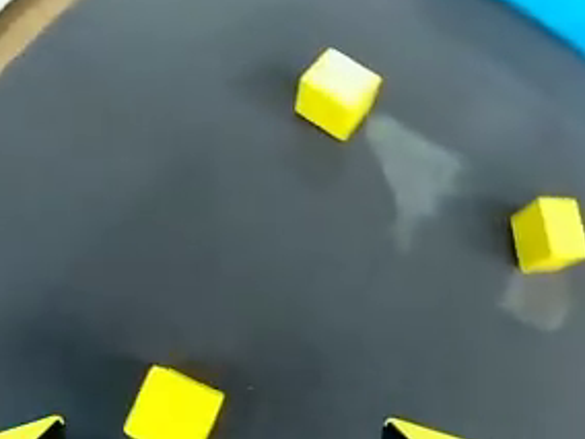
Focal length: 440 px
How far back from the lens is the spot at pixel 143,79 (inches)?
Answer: Roughly 9.2 inches.
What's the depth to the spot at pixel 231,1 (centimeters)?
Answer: Roughly 26.4 centimeters from the viewpoint.
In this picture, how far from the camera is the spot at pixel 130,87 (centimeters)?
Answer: That's 23.1 centimeters.
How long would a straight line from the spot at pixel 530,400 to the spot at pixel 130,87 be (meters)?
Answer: Somewhere around 0.281 meters.
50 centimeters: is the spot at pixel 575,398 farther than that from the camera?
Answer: no
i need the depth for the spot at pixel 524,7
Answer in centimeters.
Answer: Roughly 29.2 centimeters.
